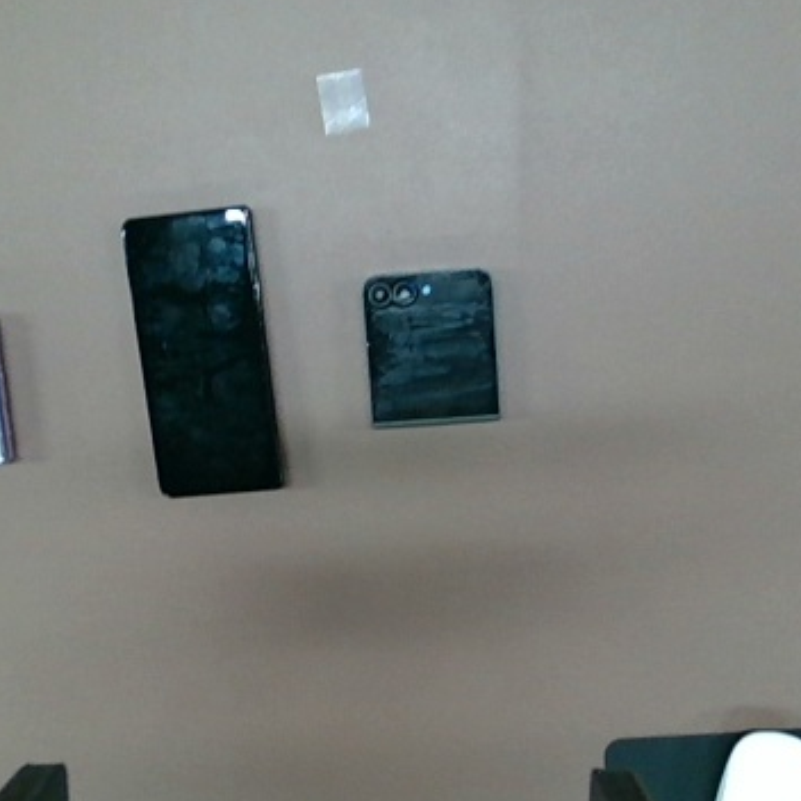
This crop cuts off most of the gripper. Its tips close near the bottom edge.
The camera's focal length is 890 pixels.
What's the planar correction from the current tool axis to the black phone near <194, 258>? Left 9.4 cm; up 14.1 cm.
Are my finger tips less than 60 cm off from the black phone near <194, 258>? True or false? True.
